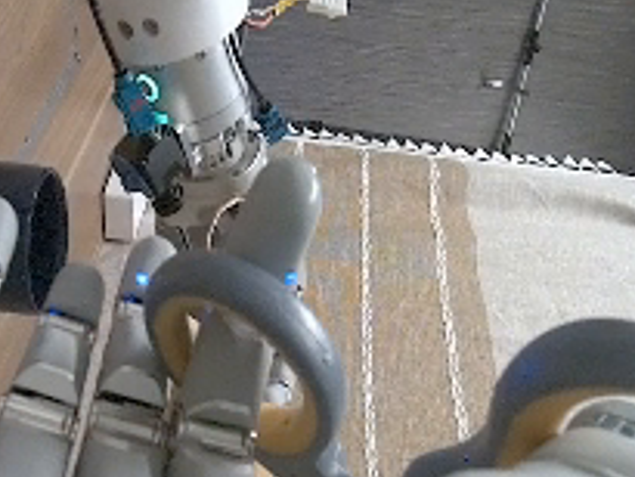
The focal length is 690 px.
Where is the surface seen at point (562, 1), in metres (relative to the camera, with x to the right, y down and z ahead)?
(0.659, -0.580, 2.216)

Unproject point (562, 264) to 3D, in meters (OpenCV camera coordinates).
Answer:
(0.344, 0.045, 1.066)

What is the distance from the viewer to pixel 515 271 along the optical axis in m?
1.04

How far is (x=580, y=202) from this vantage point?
1.20 m

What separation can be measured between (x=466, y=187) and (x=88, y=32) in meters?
0.62

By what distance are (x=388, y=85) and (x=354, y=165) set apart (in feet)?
3.80

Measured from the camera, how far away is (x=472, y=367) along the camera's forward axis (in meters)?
0.88

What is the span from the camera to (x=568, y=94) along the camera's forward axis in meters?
2.33

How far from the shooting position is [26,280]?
1.224 ft

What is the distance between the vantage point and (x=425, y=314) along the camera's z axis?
938 mm

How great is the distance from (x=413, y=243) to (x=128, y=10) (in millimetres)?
770

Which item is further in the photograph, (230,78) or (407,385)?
(407,385)

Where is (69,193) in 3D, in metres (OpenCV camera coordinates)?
(-0.297, -0.048, 0.812)

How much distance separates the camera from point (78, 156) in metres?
0.84

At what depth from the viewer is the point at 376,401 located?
32.10 inches

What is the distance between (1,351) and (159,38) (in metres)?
0.41

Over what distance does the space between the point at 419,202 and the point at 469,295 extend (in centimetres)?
19.4

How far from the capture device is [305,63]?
2.23 metres

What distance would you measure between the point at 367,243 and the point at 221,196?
654 millimetres
